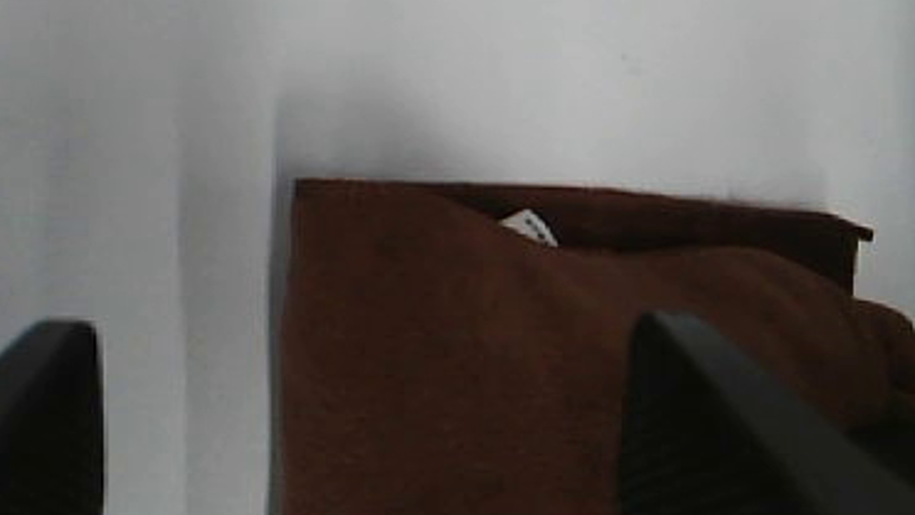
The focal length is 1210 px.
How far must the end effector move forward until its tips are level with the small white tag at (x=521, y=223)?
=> 16.4 centimetres
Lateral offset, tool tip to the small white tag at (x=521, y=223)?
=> right by 4.2 centimetres
